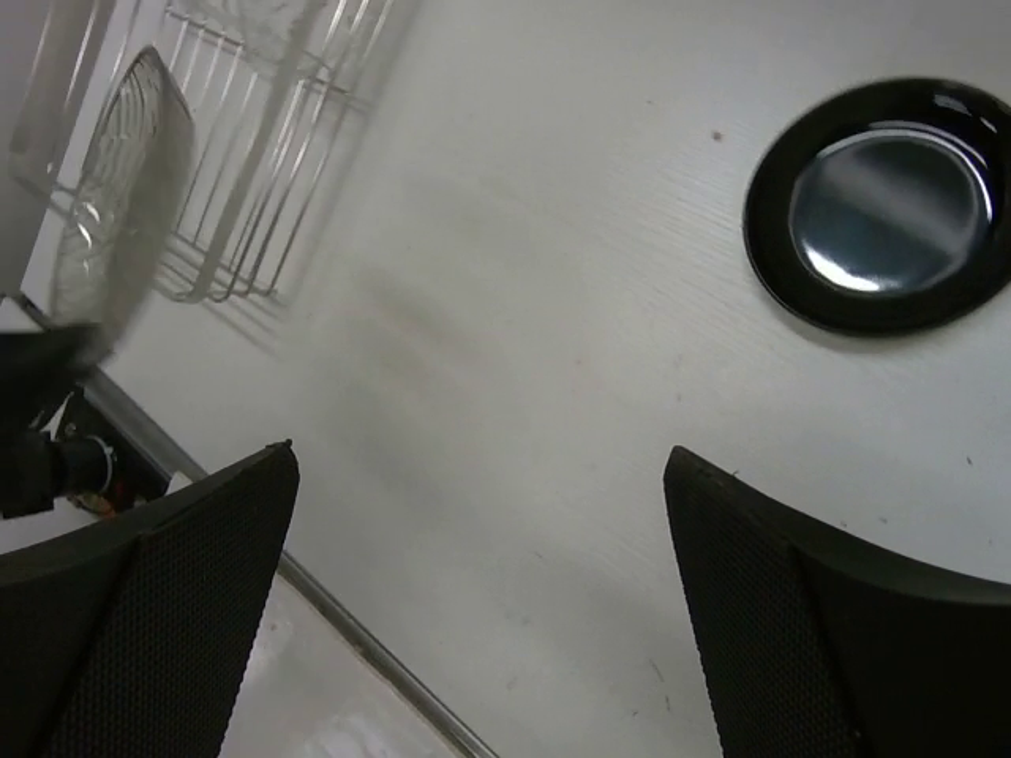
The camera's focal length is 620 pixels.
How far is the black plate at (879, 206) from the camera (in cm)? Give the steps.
Physical size ≈ 14.5 cm
Opposite edges: (877, 82), (877, 333)
Size in the image = 333 − 82 = 251 px
Distance from the camera = focal length × physical size ÷ size in the image = 620 × 14.5 ÷ 251 = 35.8 cm
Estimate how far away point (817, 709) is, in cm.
7.7
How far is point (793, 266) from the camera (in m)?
0.376
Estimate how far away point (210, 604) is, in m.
0.106
